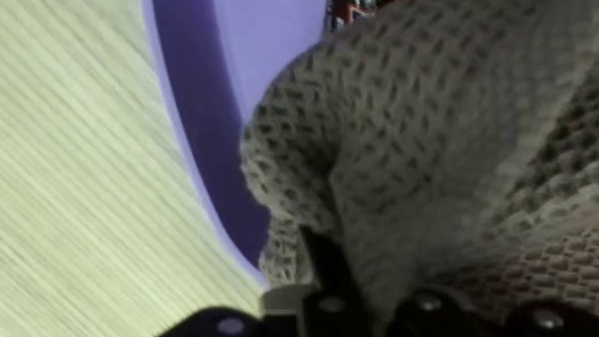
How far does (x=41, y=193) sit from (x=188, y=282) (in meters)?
0.070

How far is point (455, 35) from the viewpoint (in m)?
0.152

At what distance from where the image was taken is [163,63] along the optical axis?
212mm

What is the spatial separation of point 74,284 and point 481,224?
0.663 feet

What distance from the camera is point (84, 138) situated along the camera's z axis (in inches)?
10.30

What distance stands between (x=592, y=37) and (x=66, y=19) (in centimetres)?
16.6

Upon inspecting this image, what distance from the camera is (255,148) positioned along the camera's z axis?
16.4 centimetres

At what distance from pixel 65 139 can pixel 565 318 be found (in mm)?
193

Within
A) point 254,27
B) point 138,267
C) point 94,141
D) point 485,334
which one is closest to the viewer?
point 485,334

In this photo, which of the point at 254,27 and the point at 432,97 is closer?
the point at 432,97

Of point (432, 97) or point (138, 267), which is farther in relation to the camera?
point (138, 267)

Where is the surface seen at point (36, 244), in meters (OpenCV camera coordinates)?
(-0.108, 0.031, 0.286)

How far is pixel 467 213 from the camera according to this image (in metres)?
0.148

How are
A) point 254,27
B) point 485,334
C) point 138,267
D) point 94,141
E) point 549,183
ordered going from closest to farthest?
1. point 485,334
2. point 549,183
3. point 254,27
4. point 94,141
5. point 138,267

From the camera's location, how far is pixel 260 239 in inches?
10.04

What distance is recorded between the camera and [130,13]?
0.238 m

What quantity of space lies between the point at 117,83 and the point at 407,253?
14.1cm

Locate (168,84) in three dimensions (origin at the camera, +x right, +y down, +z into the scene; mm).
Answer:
(-40, -25, 215)

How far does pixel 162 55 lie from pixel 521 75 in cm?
10.6

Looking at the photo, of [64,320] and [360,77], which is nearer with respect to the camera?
[360,77]

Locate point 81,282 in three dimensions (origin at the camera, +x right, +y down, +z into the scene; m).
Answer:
(-0.092, 0.048, 0.296)

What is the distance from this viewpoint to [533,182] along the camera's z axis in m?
0.148

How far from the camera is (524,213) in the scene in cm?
14.8
